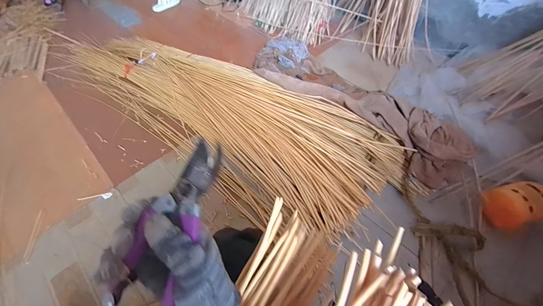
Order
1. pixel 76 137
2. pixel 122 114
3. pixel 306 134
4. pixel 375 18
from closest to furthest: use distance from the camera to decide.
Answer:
pixel 306 134 < pixel 76 137 < pixel 122 114 < pixel 375 18

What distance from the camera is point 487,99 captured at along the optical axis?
39.82 inches

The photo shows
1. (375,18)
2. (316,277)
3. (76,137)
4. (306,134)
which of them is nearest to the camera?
(316,277)

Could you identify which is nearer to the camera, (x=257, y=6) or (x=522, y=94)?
(x=522, y=94)

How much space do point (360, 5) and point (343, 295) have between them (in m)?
1.552

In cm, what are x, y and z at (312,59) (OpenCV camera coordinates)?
(23.0, -52.0, 135.9)

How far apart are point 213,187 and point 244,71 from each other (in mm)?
596

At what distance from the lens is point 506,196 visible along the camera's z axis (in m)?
0.772

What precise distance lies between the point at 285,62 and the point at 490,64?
873 mm

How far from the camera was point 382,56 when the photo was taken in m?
1.302

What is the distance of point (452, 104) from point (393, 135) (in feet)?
1.299

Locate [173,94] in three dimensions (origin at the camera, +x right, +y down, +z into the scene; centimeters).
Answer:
(-45.2, -27.1, 113.6)

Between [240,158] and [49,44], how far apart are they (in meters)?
1.469

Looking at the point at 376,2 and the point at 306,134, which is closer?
the point at 306,134

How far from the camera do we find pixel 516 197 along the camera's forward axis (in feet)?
2.446

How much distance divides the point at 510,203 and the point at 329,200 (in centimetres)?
55.8

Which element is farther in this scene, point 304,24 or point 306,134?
point 304,24

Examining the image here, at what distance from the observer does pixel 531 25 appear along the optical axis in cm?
98.1

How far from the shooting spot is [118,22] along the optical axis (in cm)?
158.3

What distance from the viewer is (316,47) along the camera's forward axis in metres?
1.411

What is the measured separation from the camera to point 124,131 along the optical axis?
3.601 ft

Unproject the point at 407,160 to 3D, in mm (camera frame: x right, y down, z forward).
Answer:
(460, 24, 829)

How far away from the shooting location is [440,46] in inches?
49.51
